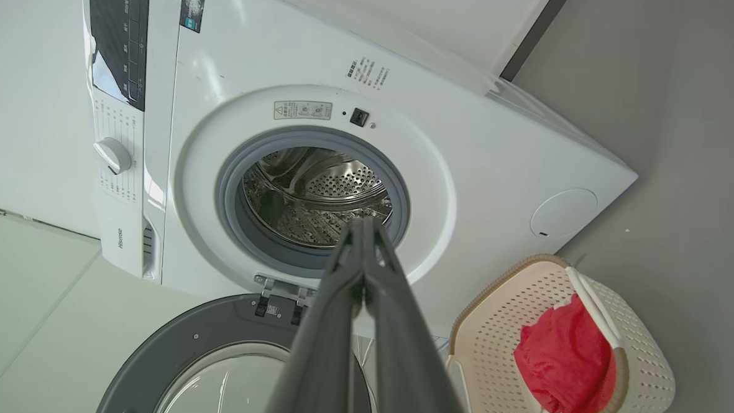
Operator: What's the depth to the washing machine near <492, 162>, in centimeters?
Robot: 46.8 centimeters
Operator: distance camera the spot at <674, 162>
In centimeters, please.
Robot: 47.4 centimeters
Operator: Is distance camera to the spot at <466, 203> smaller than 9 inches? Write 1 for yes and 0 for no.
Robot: 0
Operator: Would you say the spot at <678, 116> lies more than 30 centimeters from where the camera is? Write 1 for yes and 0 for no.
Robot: 1
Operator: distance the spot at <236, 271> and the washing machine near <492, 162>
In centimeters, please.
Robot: 53.5 centimeters
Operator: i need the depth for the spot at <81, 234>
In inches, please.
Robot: 49.4 inches
